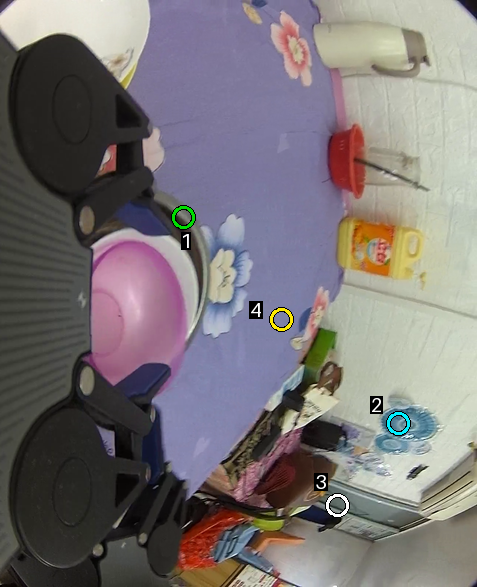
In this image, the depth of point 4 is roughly 47.9 cm.
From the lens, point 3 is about 200.3 cm away.
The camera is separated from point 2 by 103.2 cm.
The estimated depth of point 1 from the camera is 18.1 cm.
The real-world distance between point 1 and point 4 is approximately 33.4 cm.
